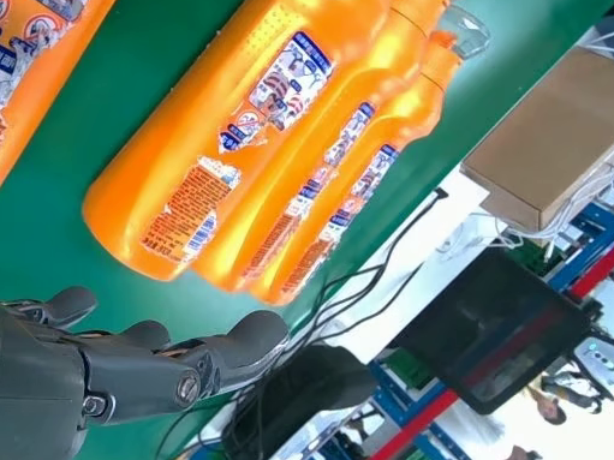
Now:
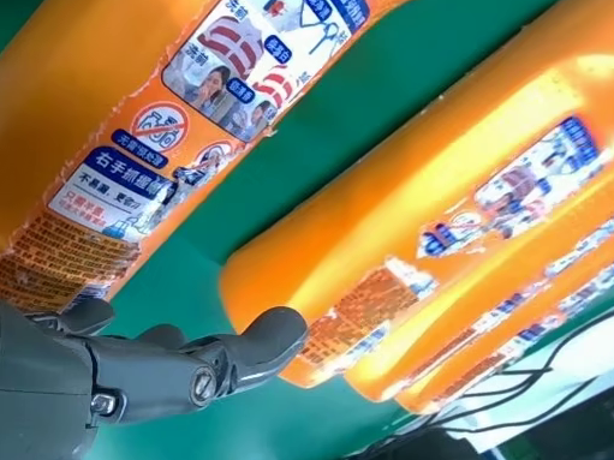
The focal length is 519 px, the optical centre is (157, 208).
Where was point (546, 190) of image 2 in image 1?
[298, 89]
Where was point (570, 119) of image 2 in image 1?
[298, 33]
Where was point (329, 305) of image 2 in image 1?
[164, 203]
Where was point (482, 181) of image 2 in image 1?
[251, 87]
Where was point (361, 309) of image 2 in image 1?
[189, 202]
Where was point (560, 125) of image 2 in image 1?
[293, 38]
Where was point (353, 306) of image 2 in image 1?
[183, 201]
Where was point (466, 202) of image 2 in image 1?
[244, 104]
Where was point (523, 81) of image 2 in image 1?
[264, 10]
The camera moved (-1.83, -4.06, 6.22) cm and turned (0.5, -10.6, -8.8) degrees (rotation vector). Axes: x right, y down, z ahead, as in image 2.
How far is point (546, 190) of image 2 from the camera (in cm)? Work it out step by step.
Match in image 1: (298, 89)
Lens distortion: small
Without the rotation = (298, 89) rotated by (-0.5, 10.6, 8.8) degrees = (425, 117)
Disparity in x = 425 - 546 = -121 px
Pixels from centre = 425 - 157 = 268 px
Depth = (focal length * move right - pixels from centre * move ahead) / disparity = (519 * (-1.83) - 268 * 6.22) / (-121) = (-949.77 - 1666.96) / (-121) = -2616.73 / (-121) = 21.6 cm
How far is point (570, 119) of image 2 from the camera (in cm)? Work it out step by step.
Match in image 1: (298, 33)
Lens distortion: too large to triangulate
Estimated depth ≈ 19.4 cm
